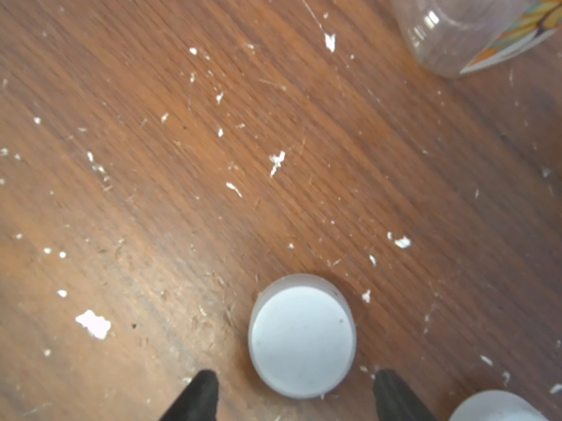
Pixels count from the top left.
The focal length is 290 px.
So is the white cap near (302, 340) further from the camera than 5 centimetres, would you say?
yes
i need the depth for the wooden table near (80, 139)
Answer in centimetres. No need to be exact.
12 centimetres or so.
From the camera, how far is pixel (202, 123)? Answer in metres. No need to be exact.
The camera is 0.12 metres from pixel (202, 123).
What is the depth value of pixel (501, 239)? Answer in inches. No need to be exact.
Maybe 5 inches.
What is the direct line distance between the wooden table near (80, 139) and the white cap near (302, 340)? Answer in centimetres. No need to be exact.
The distance is about 12 centimetres.
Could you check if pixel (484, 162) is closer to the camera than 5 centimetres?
no
